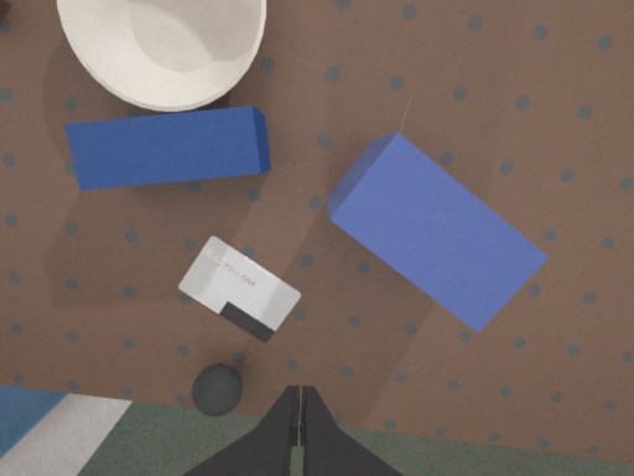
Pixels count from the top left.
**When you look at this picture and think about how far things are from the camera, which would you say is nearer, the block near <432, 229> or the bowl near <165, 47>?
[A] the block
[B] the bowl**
[A]

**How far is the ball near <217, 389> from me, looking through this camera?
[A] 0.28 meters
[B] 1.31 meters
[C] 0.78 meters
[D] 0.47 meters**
[A]

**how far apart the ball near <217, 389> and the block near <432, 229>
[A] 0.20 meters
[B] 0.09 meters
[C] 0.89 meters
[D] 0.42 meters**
[A]

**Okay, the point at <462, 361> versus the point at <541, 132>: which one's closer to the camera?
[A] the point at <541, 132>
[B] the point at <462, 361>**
[A]

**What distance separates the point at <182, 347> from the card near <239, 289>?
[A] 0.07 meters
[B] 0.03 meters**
[A]

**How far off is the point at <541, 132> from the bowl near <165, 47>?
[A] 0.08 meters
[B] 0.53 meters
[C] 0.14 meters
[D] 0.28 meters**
[D]

